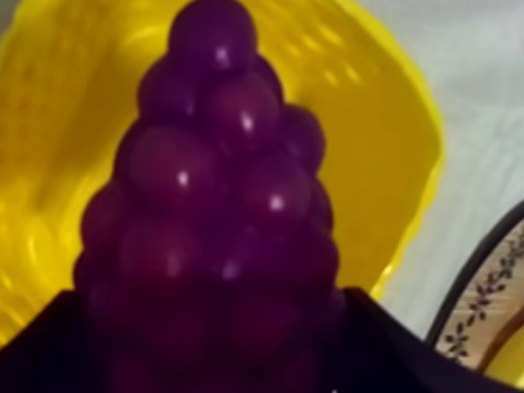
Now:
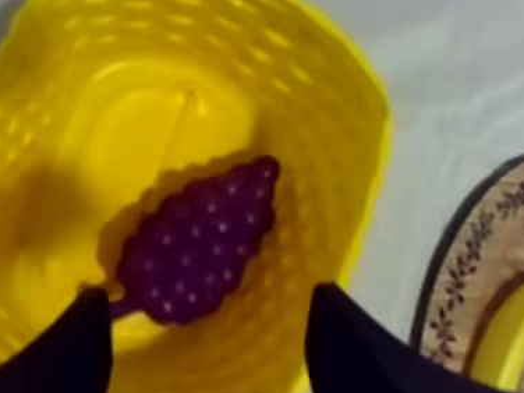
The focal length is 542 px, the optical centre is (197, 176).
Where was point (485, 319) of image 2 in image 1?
[502, 338]
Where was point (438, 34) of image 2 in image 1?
[515, 26]
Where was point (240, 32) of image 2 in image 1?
[290, 19]
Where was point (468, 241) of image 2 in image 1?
[503, 259]
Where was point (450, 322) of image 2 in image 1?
[466, 337]
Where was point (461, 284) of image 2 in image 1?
[486, 301]
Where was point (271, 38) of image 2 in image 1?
[323, 32]
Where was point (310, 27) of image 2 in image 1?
[369, 38]
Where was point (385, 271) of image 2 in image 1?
[410, 275]
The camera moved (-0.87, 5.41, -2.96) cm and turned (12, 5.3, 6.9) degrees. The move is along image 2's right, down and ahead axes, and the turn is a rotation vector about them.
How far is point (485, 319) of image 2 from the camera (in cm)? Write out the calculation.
In image 1: (502, 338)
Lens distortion: too large to triangulate
Depth: about 36.4 cm
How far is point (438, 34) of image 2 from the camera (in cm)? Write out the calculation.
In image 1: (515, 26)
Lens distortion: too large to triangulate
Depth: about 38.4 cm
